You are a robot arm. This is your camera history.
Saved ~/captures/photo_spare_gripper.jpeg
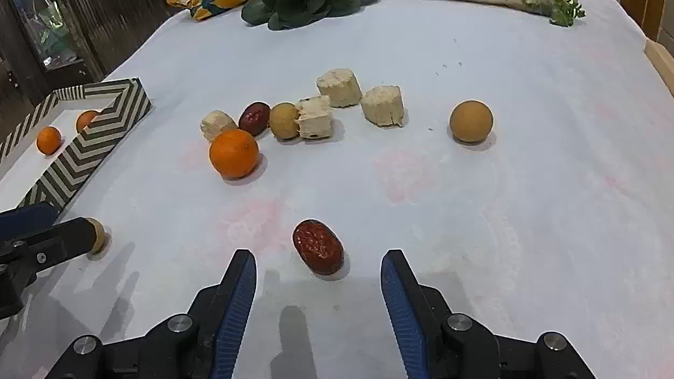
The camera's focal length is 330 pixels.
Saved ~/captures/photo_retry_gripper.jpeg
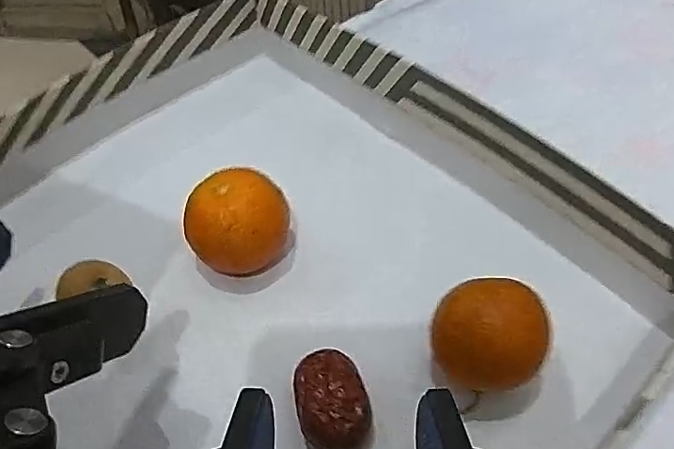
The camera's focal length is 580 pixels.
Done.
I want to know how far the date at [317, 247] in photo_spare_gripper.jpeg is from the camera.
0.150 metres.
